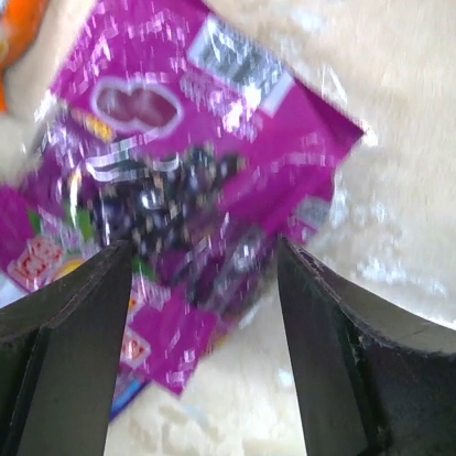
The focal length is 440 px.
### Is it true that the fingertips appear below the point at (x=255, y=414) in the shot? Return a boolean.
False

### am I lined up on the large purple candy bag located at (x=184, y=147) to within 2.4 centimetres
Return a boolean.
True

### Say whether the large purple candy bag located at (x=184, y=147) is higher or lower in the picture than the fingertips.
Higher

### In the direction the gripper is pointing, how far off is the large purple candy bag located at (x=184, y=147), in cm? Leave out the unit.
5.9

